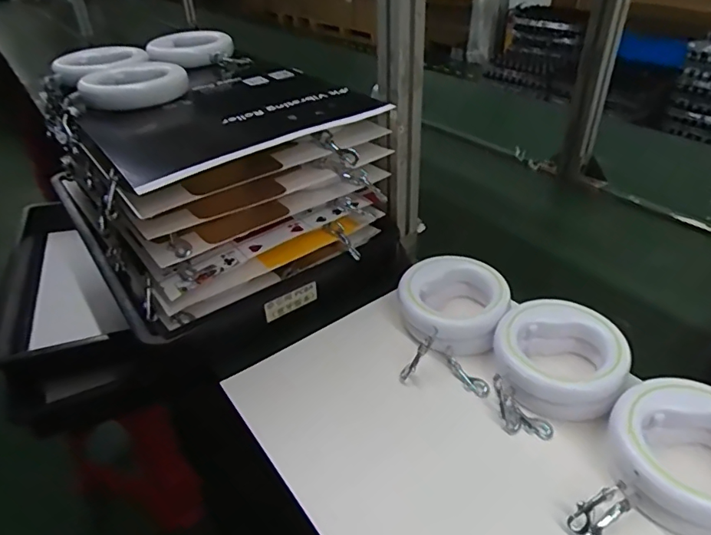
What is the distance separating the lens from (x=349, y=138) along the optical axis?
0.582 metres

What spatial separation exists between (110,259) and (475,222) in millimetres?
837

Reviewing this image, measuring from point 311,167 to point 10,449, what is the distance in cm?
136.5

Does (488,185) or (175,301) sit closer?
(175,301)

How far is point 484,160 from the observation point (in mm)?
1130

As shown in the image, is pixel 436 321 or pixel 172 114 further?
pixel 172 114

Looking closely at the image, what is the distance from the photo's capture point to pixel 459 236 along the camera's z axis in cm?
123.3

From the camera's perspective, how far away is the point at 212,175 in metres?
0.507

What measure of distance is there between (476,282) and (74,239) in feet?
3.323

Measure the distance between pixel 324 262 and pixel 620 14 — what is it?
61.8 cm

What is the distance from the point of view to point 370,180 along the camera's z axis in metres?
0.631

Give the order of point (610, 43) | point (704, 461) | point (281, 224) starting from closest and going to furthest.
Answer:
point (704, 461) → point (281, 224) → point (610, 43)

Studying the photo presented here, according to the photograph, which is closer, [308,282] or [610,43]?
[308,282]

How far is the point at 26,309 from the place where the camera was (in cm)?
91.6

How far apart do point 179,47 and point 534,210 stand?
74.1 centimetres

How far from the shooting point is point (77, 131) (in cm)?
64.5

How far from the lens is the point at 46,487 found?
138.0 centimetres

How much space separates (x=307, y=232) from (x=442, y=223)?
0.664 metres

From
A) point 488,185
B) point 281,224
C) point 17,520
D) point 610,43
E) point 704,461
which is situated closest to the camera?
point 704,461

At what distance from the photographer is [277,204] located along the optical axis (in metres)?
0.569

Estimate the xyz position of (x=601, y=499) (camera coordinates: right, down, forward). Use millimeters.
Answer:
(208, 196, 418)

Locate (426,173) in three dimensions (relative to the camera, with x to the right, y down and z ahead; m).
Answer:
(0.163, -0.219, 1.144)

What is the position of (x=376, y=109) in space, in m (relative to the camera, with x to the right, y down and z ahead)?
(0.025, -0.187, 0.584)
